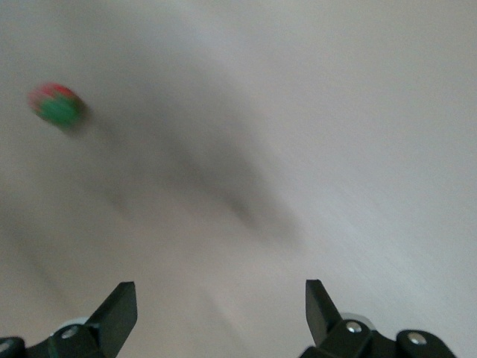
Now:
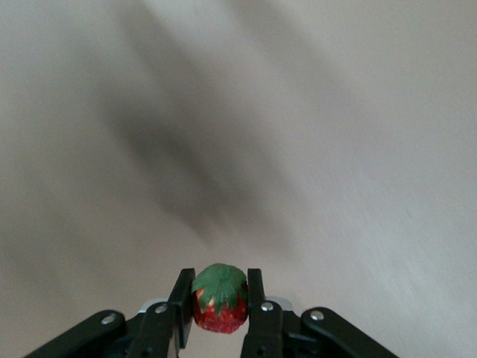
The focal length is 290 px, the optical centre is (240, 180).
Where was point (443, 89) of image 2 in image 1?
[440, 147]
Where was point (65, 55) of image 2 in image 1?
[26, 83]
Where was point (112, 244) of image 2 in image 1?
[87, 296]
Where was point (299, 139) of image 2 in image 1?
[291, 193]
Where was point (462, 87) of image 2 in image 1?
[459, 147]
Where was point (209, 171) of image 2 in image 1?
[193, 222]
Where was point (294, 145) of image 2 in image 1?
[286, 199]
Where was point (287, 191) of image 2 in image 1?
[276, 246]
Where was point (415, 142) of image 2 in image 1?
[409, 200]
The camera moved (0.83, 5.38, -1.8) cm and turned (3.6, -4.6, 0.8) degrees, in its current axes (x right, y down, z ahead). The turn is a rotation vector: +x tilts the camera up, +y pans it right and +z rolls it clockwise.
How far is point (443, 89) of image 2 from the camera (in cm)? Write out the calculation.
In image 1: (440, 147)
Lens distortion: small
Corrected for the turn = (440, 147) rotated by (-3.6, 4.6, -0.8) degrees = (475, 161)
Shift in y = 161 - 89 = 72 px
Pixels from centre = 161 - 180 = -19 px
Depth = (focal length * move down - pixels from centre * move ahead) / shift = (290 * 5.38 - (-19) * (-1.8)) / 72 = (1560.2 - 34.2) / 72 = 1526 / 72 = 21.2 cm
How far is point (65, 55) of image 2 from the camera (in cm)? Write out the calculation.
In image 1: (26, 83)
Lens distortion: small
Corrected for the turn = (26, 83) rotated by (-3.6, 4.6, -0.8) degrees = (62, 110)
Shift in y = 110 - 55 = 55 px
Pixels from centre = 110 - 180 = -70 px
Depth = (focal length * move down - pixels from centre * move ahead) / shift = (290 * 5.38 - (-70) * (-1.8)) / 55 = (1560.2 - 126) / 55 = 1434.2 / 55 = 26.1 cm
